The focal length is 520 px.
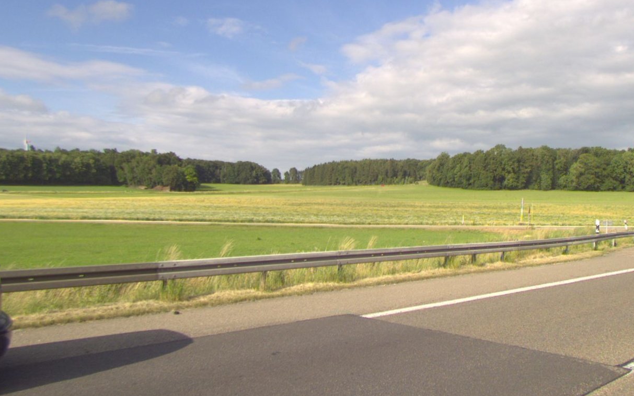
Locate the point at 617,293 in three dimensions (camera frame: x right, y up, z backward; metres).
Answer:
(5.85, -1.78, -9.63)

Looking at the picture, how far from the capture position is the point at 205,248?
38.9 meters

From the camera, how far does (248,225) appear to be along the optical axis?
6606 centimetres

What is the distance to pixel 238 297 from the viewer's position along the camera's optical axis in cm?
946

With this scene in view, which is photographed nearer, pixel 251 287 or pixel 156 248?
pixel 251 287

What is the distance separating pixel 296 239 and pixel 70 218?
49.1 metres

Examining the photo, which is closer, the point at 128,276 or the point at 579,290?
the point at 128,276

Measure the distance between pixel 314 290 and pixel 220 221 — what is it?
67.4 metres

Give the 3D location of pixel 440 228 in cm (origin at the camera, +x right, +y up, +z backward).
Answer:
(1475, -347, -6063)

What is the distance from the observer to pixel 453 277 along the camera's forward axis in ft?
41.3

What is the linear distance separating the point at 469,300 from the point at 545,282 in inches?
135

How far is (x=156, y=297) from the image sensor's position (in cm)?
912

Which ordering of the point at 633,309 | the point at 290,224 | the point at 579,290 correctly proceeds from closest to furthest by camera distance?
the point at 633,309 → the point at 579,290 → the point at 290,224

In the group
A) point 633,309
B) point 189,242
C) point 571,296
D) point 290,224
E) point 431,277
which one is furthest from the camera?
point 290,224

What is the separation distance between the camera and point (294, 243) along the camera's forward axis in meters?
42.5

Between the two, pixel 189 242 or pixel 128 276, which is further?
pixel 189 242

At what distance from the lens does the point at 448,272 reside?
13.2 meters

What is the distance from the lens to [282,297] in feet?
32.2

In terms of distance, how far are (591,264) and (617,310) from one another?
865cm

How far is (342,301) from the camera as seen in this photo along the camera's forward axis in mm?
9165

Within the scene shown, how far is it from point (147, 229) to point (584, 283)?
193ft

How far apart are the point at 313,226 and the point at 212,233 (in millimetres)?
13975

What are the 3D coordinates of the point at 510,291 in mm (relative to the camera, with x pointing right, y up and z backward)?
(3873, -1810, -10076)
